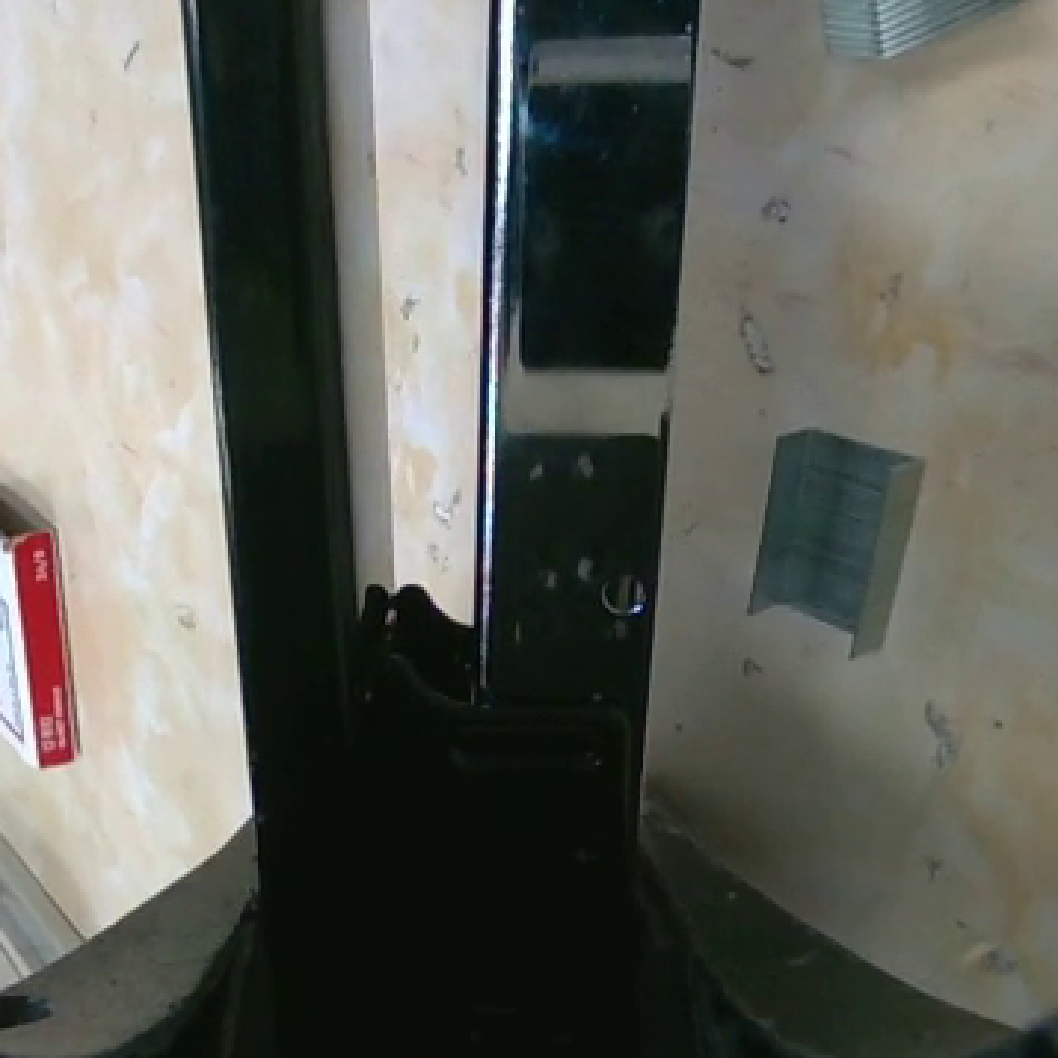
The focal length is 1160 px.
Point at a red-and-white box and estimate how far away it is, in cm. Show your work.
Position in the image: (10, 537)
Endpoints: (6, 490), (36, 766)
Apparent span = sqrt((36 - 6)**2 + (766 - 490)**2) = 278 px
Physical span ~ 7.4 cm
Distance = focal length * physical span / apparent span = 1160 * 7.4 / 278 = 30.9 cm
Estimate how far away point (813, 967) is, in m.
0.08
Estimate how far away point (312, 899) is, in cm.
9.1
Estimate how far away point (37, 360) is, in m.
0.27
